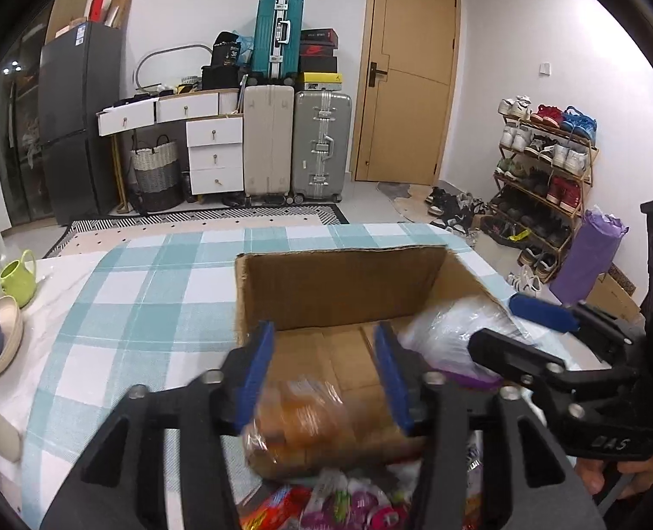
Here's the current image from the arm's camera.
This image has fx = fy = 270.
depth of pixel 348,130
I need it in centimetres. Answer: 181.8
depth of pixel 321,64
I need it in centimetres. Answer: 161.7
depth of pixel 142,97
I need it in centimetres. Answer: 136.9
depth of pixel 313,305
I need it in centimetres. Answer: 30.3
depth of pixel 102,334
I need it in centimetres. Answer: 27.1
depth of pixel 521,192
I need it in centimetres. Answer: 169.0
